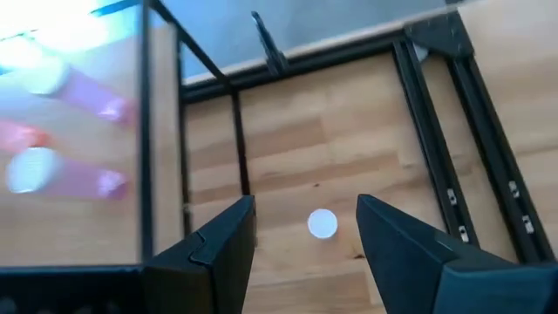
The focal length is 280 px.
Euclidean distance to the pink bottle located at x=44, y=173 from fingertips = 15.4 cm
